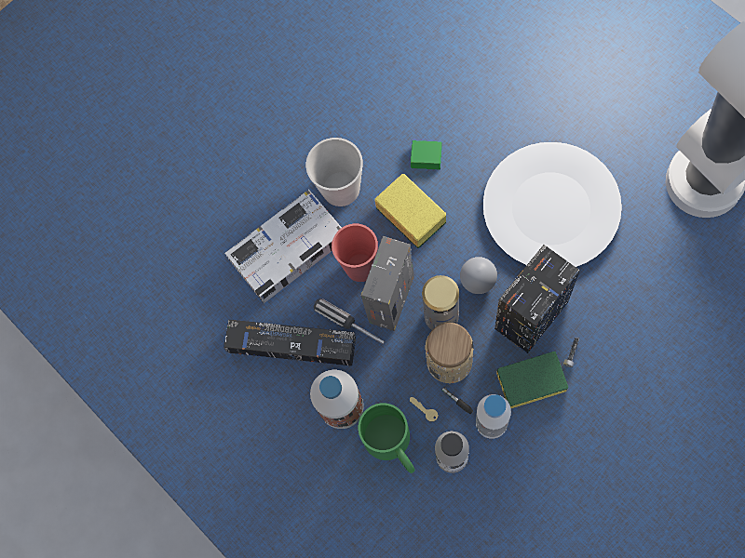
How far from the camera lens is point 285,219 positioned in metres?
1.668

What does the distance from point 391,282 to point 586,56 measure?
555 mm

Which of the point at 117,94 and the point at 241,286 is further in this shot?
the point at 117,94

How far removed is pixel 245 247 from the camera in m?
1.659

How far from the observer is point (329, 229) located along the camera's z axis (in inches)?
65.26

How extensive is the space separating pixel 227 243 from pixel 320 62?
0.349 metres

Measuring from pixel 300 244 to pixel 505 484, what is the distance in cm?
47.8

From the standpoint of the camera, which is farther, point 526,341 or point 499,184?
point 499,184

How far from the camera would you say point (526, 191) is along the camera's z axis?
1690 mm

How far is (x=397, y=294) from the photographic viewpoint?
1.544m

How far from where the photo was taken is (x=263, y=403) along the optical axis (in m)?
1.623

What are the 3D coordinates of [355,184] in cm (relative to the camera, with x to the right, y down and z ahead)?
(-2.6, -14.4, 163.0)

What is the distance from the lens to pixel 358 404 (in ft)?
5.028

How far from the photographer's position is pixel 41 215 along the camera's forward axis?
5.719 ft

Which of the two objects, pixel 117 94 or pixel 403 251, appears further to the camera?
pixel 117 94

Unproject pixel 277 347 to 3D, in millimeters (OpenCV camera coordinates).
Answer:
(-144, 103, 1609)

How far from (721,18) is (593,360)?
0.624 metres
